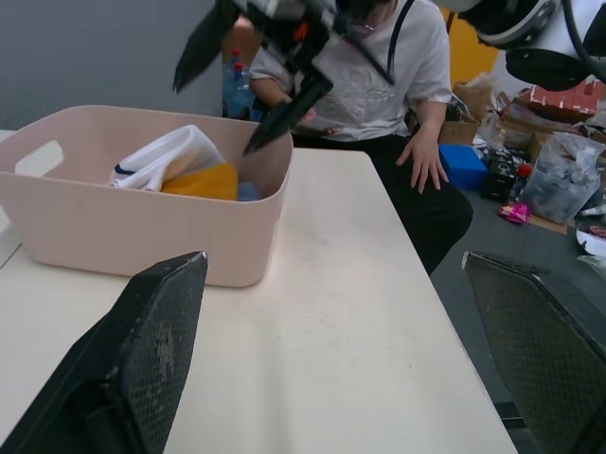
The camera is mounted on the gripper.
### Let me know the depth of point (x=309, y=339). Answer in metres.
0.292 m

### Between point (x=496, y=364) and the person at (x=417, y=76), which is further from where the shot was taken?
the person at (x=417, y=76)

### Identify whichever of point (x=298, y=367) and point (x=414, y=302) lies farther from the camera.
point (x=414, y=302)

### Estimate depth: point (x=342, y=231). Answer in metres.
0.417 m

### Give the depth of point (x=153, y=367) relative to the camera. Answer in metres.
0.064 m

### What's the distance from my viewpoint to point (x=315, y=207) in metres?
0.451 m

